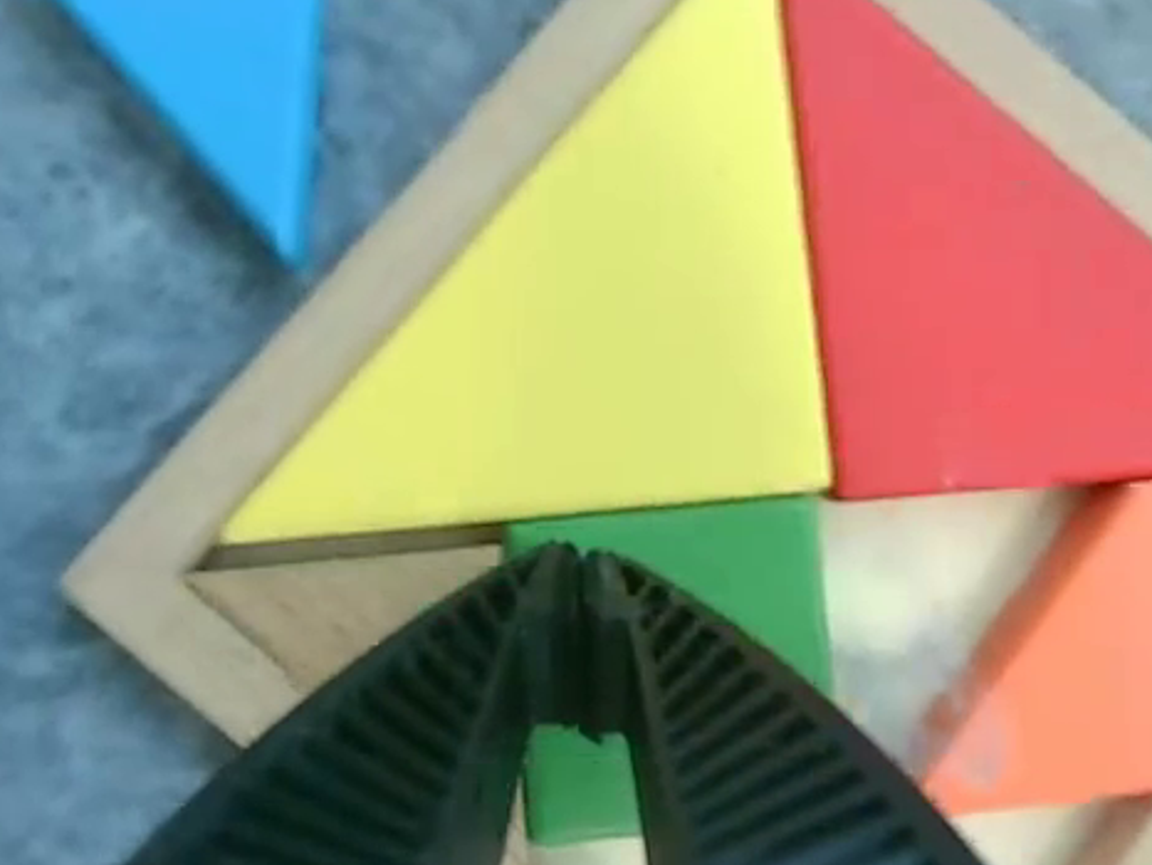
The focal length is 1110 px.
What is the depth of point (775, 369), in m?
0.127
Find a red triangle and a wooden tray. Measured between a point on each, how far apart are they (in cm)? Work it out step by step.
Red triangle: at (987, 270), depth ≈ 13.0 cm
Wooden tray: at (142, 577), depth ≈ 12.0 cm
Gap across the image ≈ 10.0 cm
Depth gap = 13.0 − 12.0 = 1.0 cm
Distance = √(gap across the image² + depth gap²) = √(10.0² + 1.0²) = 10.0 cm
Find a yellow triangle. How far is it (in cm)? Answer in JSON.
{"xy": [594, 322], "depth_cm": 12.5}
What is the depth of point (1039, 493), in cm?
13.5
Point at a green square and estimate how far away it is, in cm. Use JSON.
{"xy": [747, 564], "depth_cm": 12.5}
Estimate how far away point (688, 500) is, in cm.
12.5
